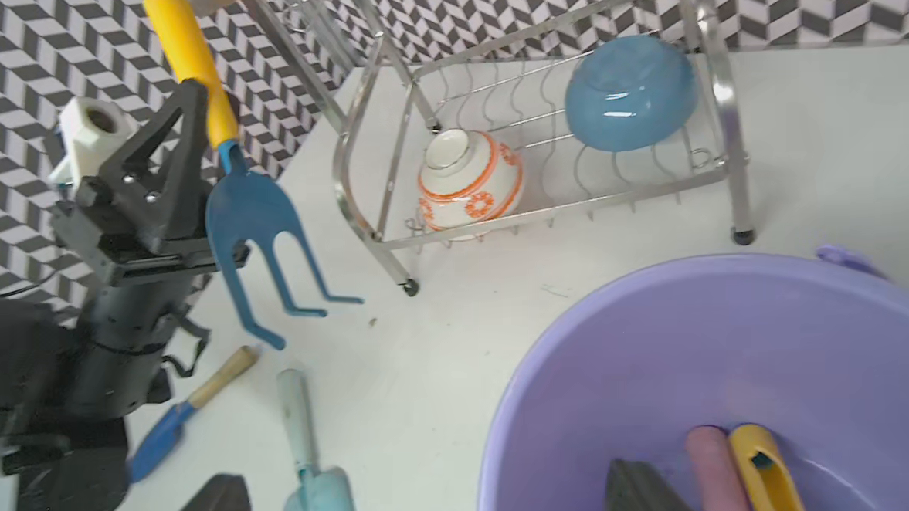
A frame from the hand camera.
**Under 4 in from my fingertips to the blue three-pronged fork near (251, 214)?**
no

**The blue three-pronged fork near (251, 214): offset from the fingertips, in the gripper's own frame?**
3.4 in to the left / 2.2 in down / 7.8 in forward

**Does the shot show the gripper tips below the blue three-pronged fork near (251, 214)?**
yes

